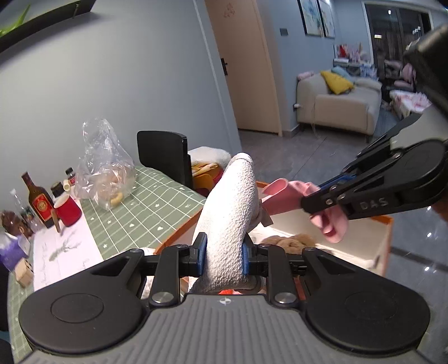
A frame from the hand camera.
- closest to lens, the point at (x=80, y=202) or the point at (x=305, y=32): The point at (x=80, y=202).
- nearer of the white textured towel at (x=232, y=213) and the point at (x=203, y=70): The white textured towel at (x=232, y=213).
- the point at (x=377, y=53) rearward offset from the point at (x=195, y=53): 179 cm.
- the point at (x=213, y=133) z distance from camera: 143 cm.
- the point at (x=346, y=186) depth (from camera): 14 cm.
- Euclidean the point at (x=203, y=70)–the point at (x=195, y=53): 14 cm.
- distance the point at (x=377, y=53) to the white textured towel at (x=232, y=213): 528 cm.
